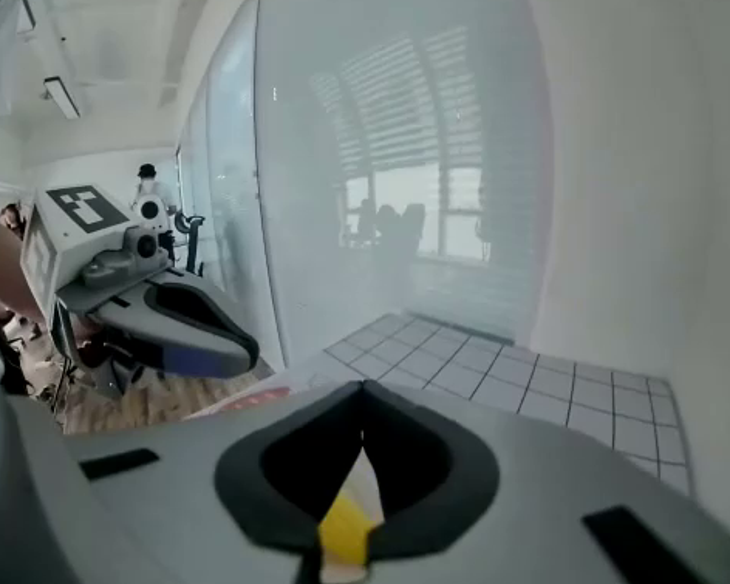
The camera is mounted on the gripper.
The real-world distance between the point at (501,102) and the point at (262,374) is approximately 167.2 cm.
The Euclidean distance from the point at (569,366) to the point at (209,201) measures 227.9 cm.
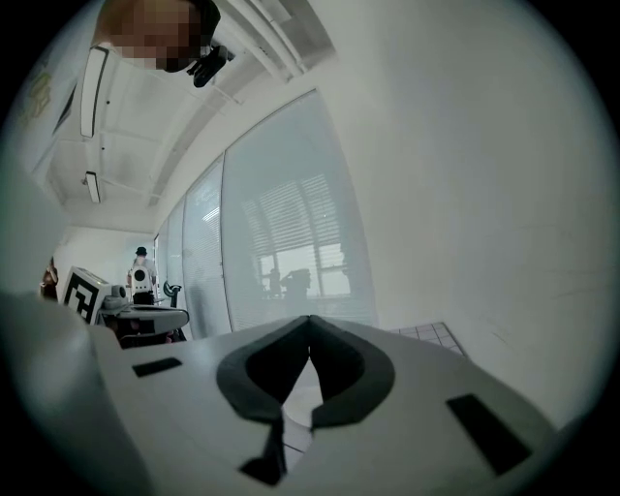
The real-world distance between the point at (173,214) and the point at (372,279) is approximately 298.1 cm.
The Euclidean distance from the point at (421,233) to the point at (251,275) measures 95.6 cm.
